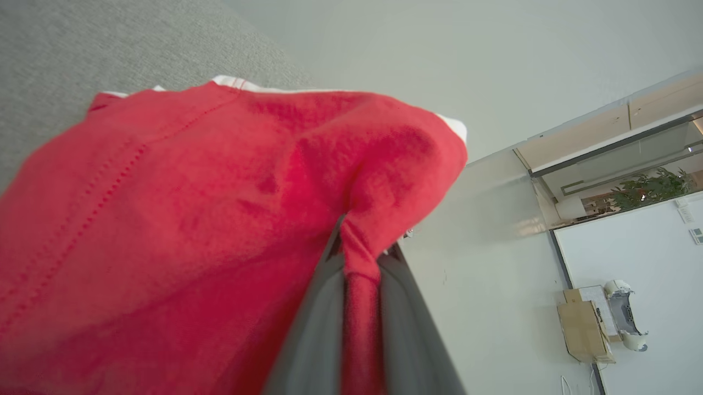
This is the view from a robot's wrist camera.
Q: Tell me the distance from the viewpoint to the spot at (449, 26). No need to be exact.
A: 52 cm.
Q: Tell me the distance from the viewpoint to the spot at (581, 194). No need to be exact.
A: 333 cm.
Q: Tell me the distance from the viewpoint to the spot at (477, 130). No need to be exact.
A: 73 cm.
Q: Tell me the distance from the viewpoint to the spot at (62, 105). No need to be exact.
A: 11 cm.
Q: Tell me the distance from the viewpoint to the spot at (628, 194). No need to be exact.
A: 304 cm.
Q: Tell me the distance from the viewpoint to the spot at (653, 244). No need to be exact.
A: 220 cm.
